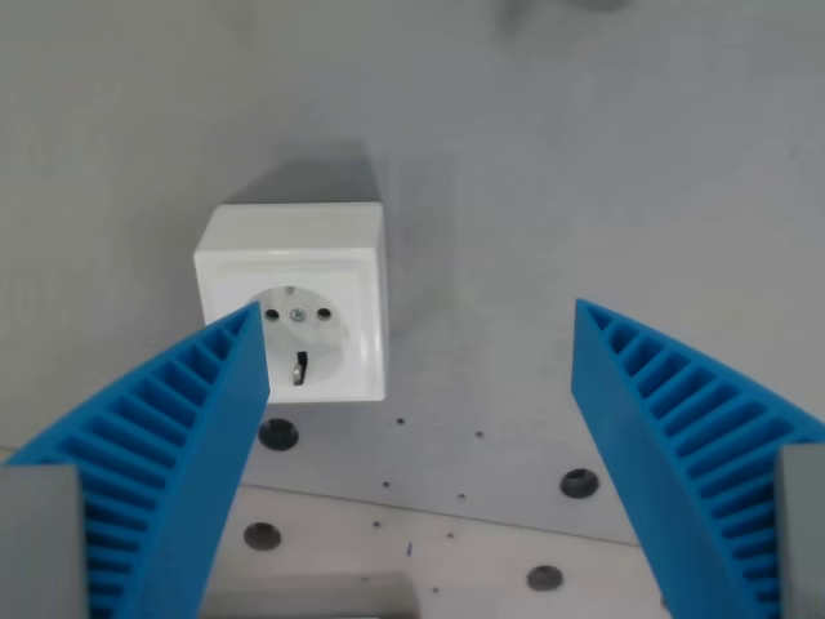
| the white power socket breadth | 0.06 m |
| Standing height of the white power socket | 0.05 m |
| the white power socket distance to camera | 0.26 m |
